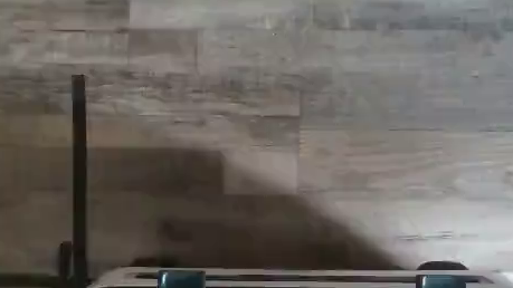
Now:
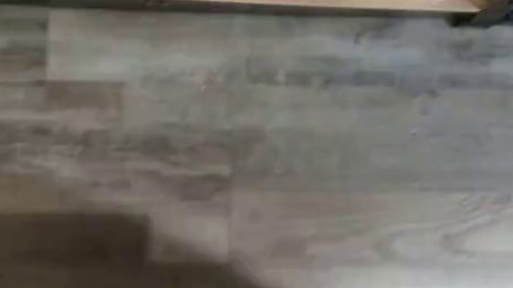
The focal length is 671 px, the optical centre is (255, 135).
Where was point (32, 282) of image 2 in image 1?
[121, 210]
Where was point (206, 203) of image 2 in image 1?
[275, 141]
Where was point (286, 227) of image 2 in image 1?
[351, 163]
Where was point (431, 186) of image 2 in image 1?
[493, 126]
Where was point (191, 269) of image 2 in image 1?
[262, 201]
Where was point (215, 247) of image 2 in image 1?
[284, 181]
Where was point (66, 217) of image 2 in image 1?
[150, 152]
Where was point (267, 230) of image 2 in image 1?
[333, 166]
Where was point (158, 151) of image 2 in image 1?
[231, 93]
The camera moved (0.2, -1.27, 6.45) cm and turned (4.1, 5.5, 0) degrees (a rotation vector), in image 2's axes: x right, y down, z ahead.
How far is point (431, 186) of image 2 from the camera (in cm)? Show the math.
In image 1: (493, 126)
Lens distortion: small
With the camera's turn undone = (493, 126) rotated by (-4.1, -5.5, 0) degrees = (423, 174)
Disparity in y = 174 − 186 = -12 px
Pixels from centre = 174 − 135 = 39 px
Depth = (focal length × move down − pixels from centre × move ahead) / disparity = (671 × (-1.27) − 39 × 6.45) / (-12) = (-852.17 − 251.55) / (-12) = -1103.72 / (-12) = 92.0 cm
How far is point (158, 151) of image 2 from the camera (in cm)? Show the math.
In image 1: (231, 93)
Lens distortion: small
With the camera's turn undone = (231, 93) rotated by (-4.1, -5.5, 0) degrees = (166, 141)
Disparity in y = 141 − 151 = -10 px
Pixels from centre = 141 − 135 = 6 px
Depth = (focal length × move down − pixels from centre × move ahead) / disparity = (671 × (-1.27) − 6 × 6.45) / (-10) = (-852.17 − 38.7) / (-10) = -890.87 / (-10) = 89.1 cm
